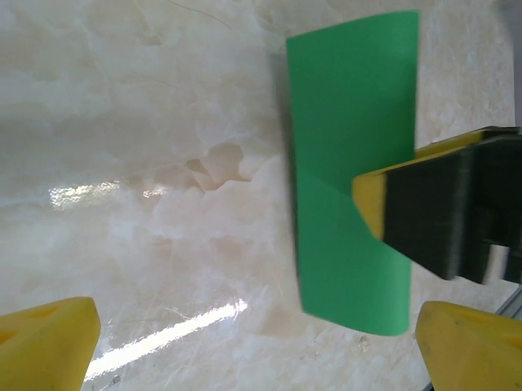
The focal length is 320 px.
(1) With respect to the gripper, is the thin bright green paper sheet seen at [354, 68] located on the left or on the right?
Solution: right
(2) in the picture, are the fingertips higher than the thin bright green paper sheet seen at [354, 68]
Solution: no
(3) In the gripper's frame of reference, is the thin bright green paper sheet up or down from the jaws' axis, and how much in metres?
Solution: 0.059m up
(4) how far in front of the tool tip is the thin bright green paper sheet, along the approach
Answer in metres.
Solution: 0.117m
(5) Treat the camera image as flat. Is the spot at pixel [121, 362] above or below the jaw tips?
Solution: below
